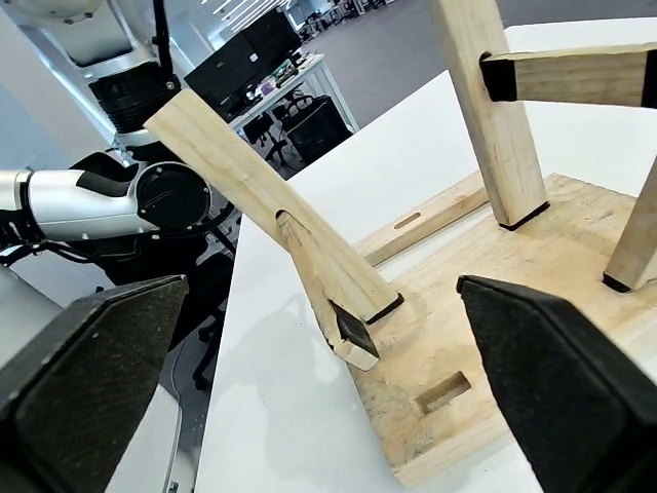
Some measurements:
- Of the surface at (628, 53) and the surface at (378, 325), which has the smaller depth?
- the surface at (628, 53)
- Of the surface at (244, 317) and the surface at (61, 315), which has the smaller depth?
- the surface at (61, 315)
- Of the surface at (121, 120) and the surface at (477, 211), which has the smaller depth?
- the surface at (121, 120)
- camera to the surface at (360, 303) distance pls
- 247 millimeters
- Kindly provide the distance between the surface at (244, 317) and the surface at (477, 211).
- 305 millimeters
